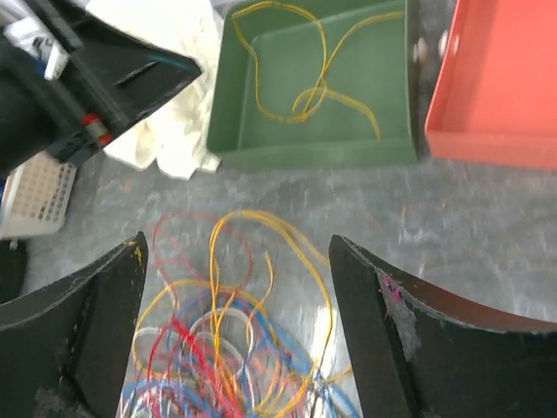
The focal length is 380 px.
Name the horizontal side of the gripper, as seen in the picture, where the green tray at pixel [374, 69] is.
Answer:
right
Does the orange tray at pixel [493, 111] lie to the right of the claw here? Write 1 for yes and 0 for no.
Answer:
1
